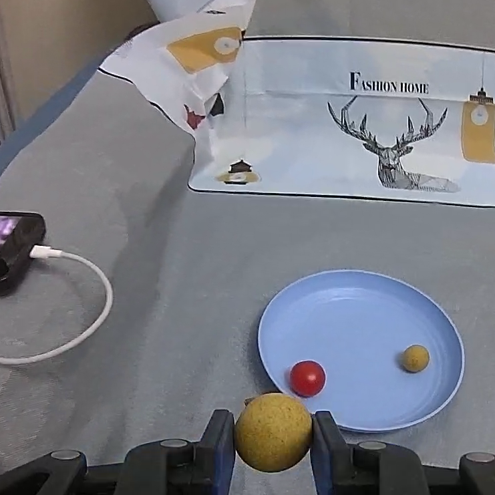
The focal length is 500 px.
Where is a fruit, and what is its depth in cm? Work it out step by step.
Location: (273, 441)
Edges: (273, 393), (273, 472)
Span in the image = 472 - 393 = 79 px
Physical span ≈ 2.2 cm
Distance from the camera = focal length * physical span / span in the image = 500 * 2.2 / 79 = 13.9 cm
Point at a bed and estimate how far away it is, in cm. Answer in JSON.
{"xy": [156, 230], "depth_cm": 51.5}
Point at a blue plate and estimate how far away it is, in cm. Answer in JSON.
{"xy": [357, 297], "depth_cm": 52.3}
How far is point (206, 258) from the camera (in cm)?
57.4
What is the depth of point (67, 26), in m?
0.844
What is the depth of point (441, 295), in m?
0.545
